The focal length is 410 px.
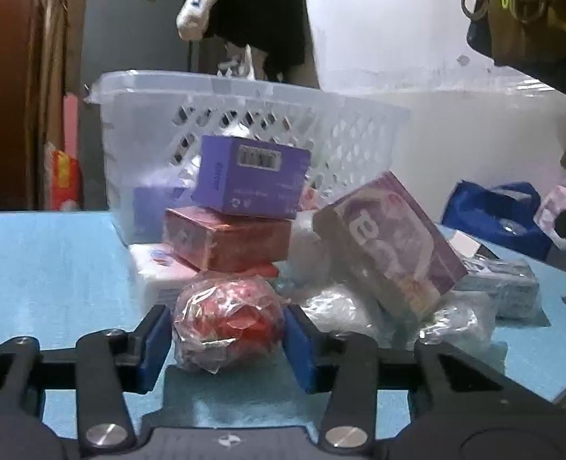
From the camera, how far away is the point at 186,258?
0.20 metres

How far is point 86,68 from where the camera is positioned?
2.27 metres

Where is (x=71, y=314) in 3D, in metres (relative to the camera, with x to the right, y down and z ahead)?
(-0.109, 0.045, 0.187)

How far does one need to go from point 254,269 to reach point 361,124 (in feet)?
0.60

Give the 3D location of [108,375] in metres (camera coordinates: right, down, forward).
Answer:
(-0.037, 0.032, 0.079)

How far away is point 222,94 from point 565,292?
33.5cm

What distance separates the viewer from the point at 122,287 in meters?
0.23

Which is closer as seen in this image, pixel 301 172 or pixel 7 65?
pixel 301 172

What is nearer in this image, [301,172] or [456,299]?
[456,299]

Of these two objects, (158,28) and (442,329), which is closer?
(442,329)

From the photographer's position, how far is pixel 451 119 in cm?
91.2

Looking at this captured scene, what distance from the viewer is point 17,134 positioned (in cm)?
188.9

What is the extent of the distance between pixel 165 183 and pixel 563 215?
10.91 inches

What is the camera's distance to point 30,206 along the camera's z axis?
2.08 m

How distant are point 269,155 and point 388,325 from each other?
0.10 meters

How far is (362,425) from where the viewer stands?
2.62 inches

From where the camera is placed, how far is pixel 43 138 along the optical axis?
7.201ft

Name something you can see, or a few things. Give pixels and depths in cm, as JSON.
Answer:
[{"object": "red foil-wrapped ball", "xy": [228, 324], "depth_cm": 13.1}, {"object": "red box", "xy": [226, 239], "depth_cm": 19.3}, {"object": "large leaning purple box", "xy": [389, 245], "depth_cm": 18.6}, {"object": "white perforated basket", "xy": [334, 130], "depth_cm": 32.0}]
